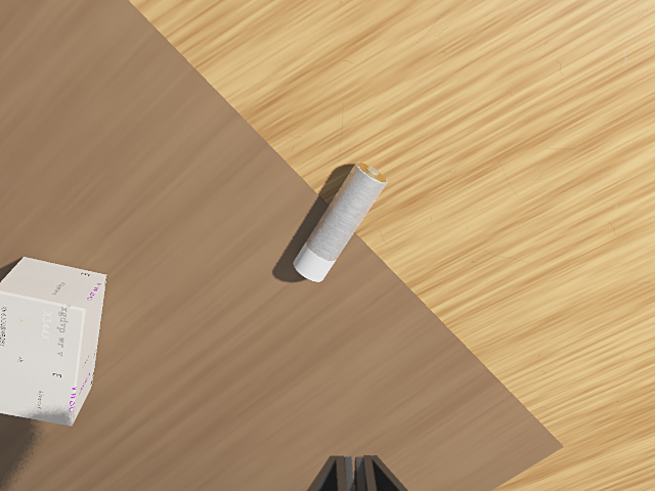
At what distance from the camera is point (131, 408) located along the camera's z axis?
0.302 metres

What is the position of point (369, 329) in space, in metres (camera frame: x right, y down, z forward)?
(0.019, 0.038, 0.284)

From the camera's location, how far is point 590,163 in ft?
0.825

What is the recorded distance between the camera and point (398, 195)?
256 mm

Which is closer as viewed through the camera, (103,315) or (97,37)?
(97,37)

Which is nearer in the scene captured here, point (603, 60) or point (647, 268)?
point (603, 60)

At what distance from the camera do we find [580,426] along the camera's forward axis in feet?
1.022

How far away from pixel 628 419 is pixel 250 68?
245mm

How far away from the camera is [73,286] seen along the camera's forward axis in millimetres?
255

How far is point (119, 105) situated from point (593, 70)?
0.178 m

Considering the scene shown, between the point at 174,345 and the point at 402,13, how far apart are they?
0.171 m

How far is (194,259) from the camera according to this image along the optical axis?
267 mm

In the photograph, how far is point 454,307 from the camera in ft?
0.919

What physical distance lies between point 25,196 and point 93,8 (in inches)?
3.18

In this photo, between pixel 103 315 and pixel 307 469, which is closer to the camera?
pixel 103 315

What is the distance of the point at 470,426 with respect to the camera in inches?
12.18

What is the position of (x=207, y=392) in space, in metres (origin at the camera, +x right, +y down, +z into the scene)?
(-0.057, 0.069, 0.298)
